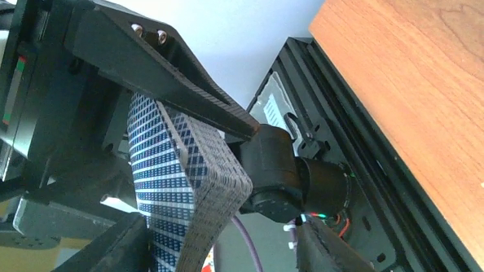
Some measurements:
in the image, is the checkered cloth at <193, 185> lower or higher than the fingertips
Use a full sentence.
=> In the image, the checkered cloth at <193, 185> appears higher than the fingertips.
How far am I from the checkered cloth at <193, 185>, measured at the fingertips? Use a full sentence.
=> From the end effector fingertips to the checkered cloth at <193, 185> it is 2.2 centimeters.
